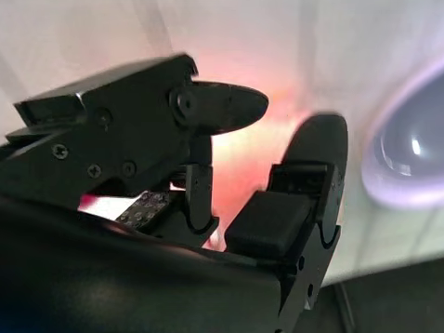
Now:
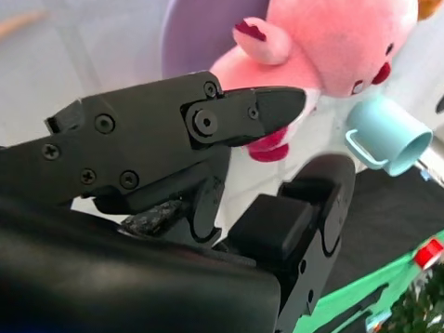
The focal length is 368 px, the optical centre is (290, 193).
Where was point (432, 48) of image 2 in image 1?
out of view
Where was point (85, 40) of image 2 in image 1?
[311, 110]
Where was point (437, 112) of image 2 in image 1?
out of view
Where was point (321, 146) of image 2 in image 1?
out of view
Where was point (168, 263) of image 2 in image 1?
on the gripper
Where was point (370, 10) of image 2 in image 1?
out of view
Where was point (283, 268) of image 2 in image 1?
on the gripper
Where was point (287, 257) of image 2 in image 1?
on the gripper
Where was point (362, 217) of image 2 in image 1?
out of view
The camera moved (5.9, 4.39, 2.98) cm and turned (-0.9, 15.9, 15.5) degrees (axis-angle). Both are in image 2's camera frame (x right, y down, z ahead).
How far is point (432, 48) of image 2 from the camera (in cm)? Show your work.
Match in image 1: out of view, so can't triangulate
Estimated depth ≈ 52.7 cm
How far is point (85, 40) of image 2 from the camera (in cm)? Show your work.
Match in image 1: (311, 110)
Lens distortion: small
With the camera's turn undone = (311, 110) rotated by (0.9, -15.9, -15.5) degrees = (184, 113)
Parallax in x = 184 - 85 = 99 px
Pixels from centre = 184 - 290 = -106 px
Depth = (focal length · move right - pixels from centre · move ahead) / parallax = (368 · 5.9 - (-106) · 2.98) / 99 = (2171.2 - (-315.88)) / 99 = 2487.08 / 99 = 25.1 cm
